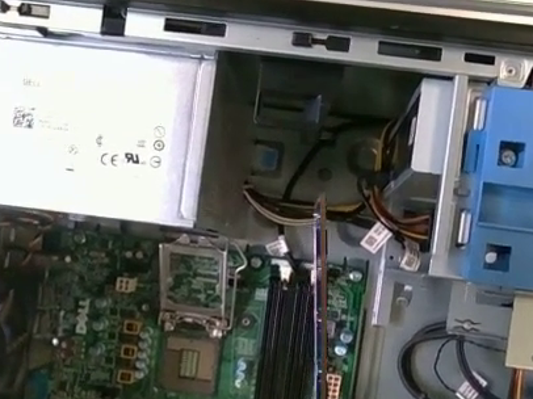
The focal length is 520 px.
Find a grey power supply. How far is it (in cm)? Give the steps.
Pixel: (63, 129)
Endpoints: (59, 211), (78, 48)
Apparent span = sqrt((78 - 59)^2 + (211 - 48)^2) = 164 px
Real span ≈ 7.5 cm
Depth = focal length * real span / apparent span = 520 * 7.5 / 164 = 23.8 cm
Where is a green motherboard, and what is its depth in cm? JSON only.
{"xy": [116, 340], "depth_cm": 38.1}
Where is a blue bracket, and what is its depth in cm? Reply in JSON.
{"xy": [521, 181], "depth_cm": 21.2}
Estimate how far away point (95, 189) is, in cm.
23.6
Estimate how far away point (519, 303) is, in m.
0.223
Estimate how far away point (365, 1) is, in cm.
21.5
